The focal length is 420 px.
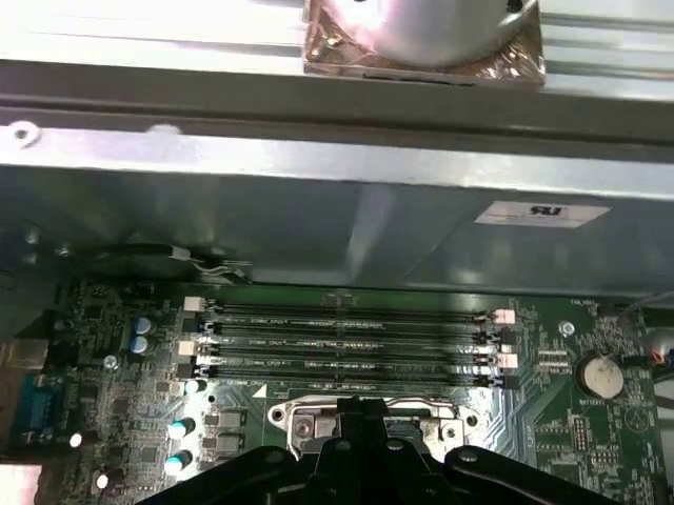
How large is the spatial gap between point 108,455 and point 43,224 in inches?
4.66

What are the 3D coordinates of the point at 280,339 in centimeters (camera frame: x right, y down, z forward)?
(-2.8, 4.1, 20.9)

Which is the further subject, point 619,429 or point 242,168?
point 619,429

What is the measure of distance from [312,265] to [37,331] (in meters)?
0.13

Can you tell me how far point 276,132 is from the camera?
0.232ft

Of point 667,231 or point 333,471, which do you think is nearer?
point 333,471

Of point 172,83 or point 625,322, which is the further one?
point 625,322

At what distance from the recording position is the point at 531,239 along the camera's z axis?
0.13 metres

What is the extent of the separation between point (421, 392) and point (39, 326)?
185mm

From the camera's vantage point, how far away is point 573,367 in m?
0.21

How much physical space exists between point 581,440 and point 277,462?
0.572 ft

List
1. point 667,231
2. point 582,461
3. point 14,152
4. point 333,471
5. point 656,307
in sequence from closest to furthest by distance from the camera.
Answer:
point 14,152
point 333,471
point 667,231
point 582,461
point 656,307

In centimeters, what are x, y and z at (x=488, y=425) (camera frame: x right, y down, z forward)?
(7.5, 8.3, 20.5)

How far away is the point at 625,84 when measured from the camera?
127 mm

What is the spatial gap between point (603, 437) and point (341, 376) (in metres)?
0.14

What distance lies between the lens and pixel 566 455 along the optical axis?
0.20m

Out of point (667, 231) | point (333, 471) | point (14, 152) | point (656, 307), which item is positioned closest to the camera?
point (14, 152)

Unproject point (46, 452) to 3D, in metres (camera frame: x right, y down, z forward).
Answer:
(-0.128, 0.086, 0.181)

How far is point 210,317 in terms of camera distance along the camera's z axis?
202 millimetres

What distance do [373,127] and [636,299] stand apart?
0.681 feet

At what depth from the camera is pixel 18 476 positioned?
0.16 metres

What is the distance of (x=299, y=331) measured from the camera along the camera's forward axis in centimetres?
21.0

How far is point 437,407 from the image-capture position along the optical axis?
0.665 ft
